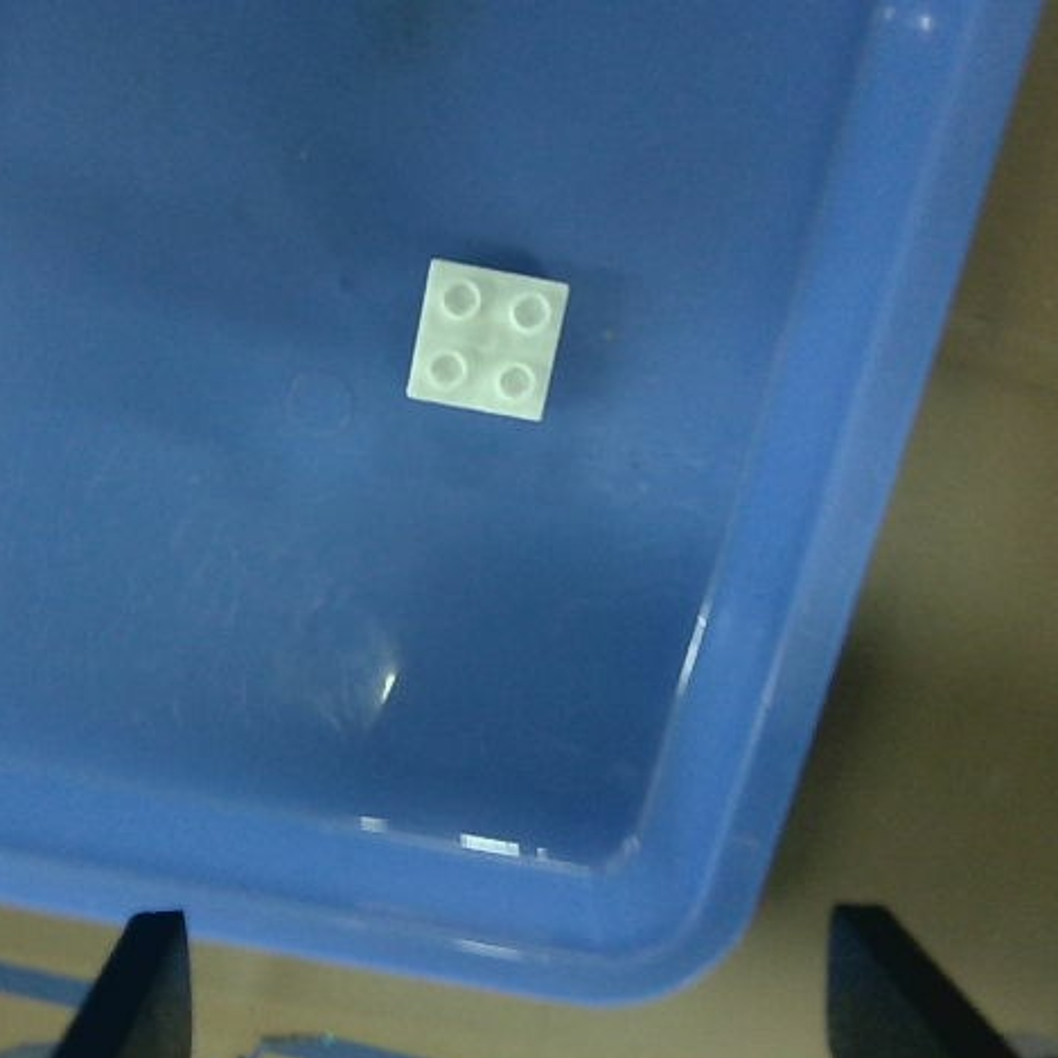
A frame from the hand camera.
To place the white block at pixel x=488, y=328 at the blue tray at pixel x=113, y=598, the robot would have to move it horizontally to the left in the image.
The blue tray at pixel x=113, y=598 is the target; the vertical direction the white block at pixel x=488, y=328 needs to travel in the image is down.
